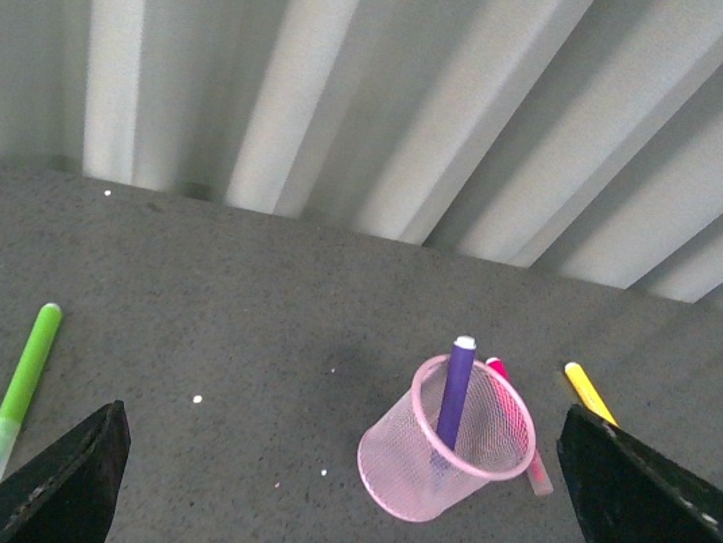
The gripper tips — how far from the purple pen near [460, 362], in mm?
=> 282 millimetres
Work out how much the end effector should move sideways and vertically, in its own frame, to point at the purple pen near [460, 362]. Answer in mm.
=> 106 millimetres right, 141 millimetres down
